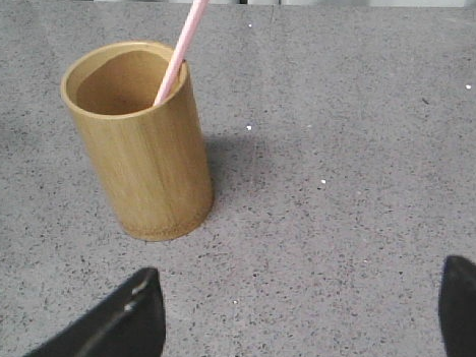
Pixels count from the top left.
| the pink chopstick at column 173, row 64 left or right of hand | Left |
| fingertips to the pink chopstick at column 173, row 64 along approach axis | 0.231 meters |
